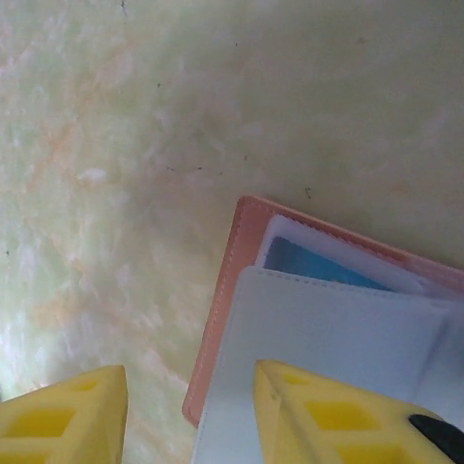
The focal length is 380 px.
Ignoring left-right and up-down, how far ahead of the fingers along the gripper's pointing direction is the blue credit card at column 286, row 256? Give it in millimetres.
The blue credit card at column 286, row 256 is 41 millimetres ahead.
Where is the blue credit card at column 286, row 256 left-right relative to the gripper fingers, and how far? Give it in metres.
Roughly 0.033 metres to the right for the blue credit card at column 286, row 256.
